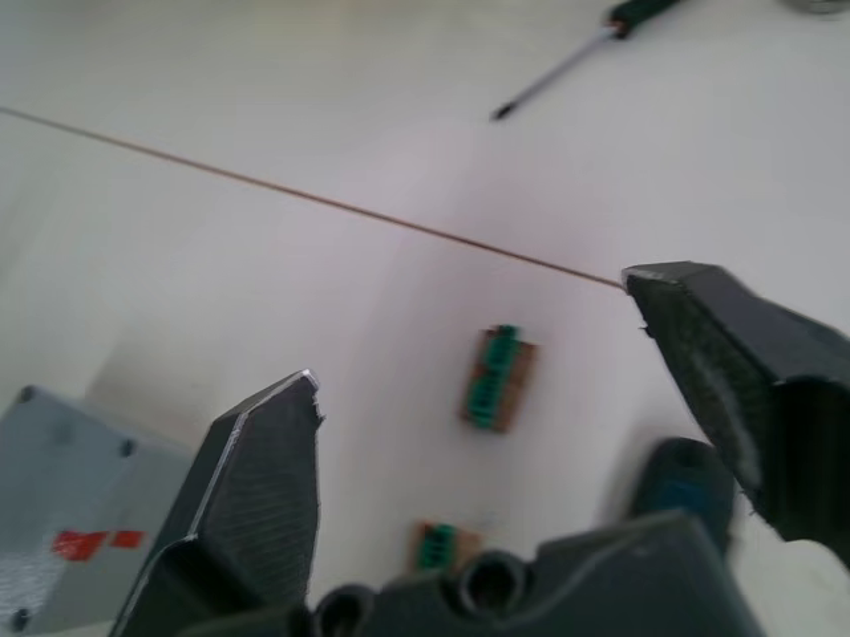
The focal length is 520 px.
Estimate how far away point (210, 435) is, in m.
0.083
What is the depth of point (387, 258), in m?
0.259
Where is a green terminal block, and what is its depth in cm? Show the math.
Location: (502, 348)
Opposite edges: (476, 425), (508, 325)
Size in pixels = √((508 − 476)² + (425 − 325)²) = 105 px
True size ≈ 4.6 cm
Distance from the camera = focal length × true size ÷ size in pixels = 520 × 4.6 ÷ 105 = 22.8 cm
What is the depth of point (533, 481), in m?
0.213
